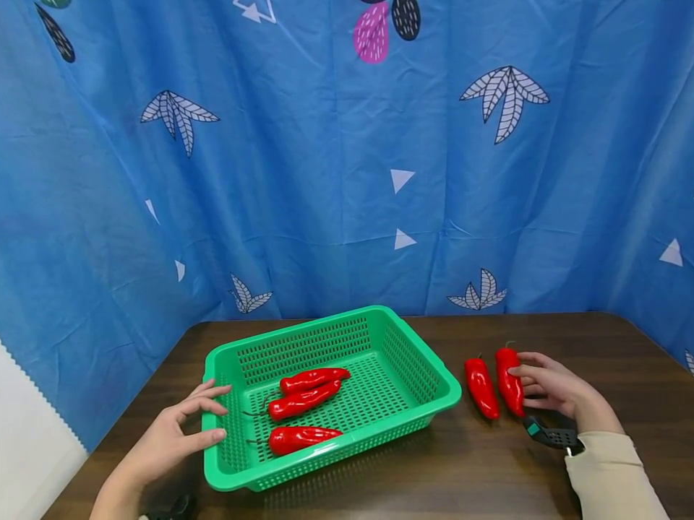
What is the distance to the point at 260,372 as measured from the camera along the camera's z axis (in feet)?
2.013

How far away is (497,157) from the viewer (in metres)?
0.596

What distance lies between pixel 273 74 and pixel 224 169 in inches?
8.65

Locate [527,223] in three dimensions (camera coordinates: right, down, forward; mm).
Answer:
(369, -84, 685)

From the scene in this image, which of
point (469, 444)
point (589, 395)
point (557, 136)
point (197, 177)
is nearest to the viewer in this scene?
point (589, 395)

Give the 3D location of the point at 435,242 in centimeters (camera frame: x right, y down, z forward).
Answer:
(19.0, -4.2, 71.5)

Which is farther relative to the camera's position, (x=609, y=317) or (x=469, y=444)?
(x=609, y=317)

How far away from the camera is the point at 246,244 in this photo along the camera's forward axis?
733 millimetres

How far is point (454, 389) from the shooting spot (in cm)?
46.4

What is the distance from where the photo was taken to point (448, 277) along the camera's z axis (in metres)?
0.722

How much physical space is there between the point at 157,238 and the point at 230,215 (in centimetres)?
15.3

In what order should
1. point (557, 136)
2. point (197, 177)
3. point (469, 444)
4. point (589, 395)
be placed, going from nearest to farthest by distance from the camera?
point (589, 395), point (469, 444), point (557, 136), point (197, 177)

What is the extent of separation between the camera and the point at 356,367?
0.644 meters

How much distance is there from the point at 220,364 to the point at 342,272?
318mm

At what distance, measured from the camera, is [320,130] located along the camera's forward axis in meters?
0.588

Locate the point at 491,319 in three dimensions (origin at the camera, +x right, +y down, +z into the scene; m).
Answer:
(0.346, 0.159, 0.798)

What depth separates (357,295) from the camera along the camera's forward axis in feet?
2.545

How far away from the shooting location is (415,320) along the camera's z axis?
2.780 ft

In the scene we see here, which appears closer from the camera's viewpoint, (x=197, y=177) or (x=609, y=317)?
(x=197, y=177)

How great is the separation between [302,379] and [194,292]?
1.115ft

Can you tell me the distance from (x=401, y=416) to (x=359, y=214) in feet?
1.351

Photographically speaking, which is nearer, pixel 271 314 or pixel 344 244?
pixel 344 244

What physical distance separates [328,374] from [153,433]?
277mm
